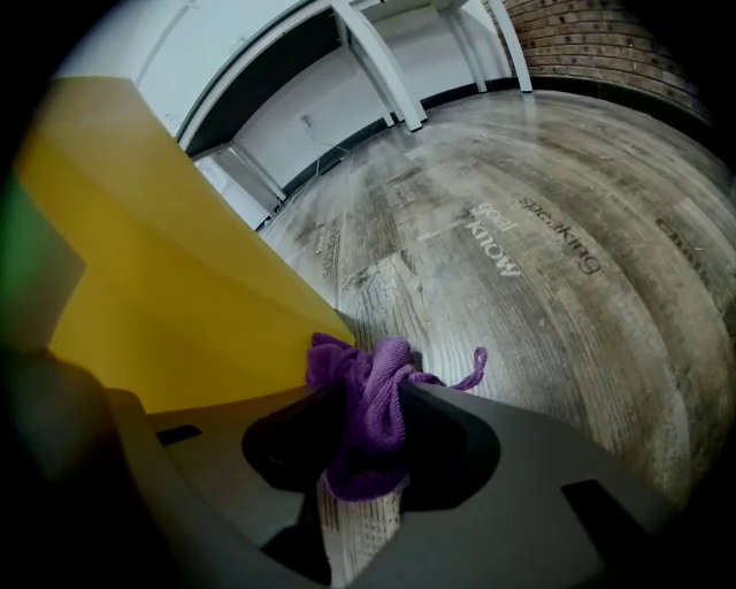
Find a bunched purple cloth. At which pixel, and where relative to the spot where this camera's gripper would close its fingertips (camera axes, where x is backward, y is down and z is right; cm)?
(362, 397), offset (1.0, 0.8, 0.1)

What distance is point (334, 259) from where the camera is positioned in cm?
29.2

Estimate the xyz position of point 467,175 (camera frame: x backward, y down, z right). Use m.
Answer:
(-0.227, -0.197, 0.154)

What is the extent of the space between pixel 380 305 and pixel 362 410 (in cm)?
11.1

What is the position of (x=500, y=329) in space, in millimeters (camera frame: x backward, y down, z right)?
(-113, 25, 97)

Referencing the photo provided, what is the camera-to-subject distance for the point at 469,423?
4.8 cm

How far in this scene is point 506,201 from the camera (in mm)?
164

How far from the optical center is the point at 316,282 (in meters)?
0.286

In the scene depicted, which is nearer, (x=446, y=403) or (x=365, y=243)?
(x=446, y=403)

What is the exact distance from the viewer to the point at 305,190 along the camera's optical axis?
38.80 inches

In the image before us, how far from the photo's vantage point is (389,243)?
0.234 m

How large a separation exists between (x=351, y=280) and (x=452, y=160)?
31.6 cm

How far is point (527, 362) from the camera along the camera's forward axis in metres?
0.091

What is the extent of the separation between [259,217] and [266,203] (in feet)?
0.454

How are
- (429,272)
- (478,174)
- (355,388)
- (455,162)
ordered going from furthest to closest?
(455,162) > (478,174) > (429,272) > (355,388)

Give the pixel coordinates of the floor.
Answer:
(552, 247)

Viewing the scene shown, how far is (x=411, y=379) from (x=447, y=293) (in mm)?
86

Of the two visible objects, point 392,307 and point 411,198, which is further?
point 411,198

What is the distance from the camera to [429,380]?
0.346ft
